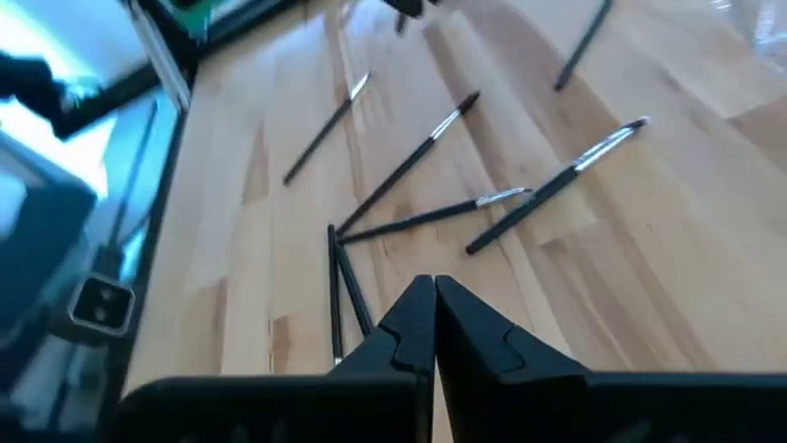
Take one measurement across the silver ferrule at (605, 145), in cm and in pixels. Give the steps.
Actual size ≈ 5.4 cm
Edge pixels: (574, 168), (645, 117)
Size in the image = sqrt((645 - 574)^2 + (168 - 117)^2) = 87 px
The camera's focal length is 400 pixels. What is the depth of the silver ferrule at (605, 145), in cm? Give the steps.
Depth = focal length * actual size / size in the image = 400 * 5.4 / 87 = 24.8 cm
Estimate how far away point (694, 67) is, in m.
0.25
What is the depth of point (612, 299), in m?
0.20
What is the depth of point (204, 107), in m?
0.51
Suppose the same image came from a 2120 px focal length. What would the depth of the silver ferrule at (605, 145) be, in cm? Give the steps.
Depth = focal length * actual size / size in the image = 2120 * 5.4 / 87 = 131.6 cm
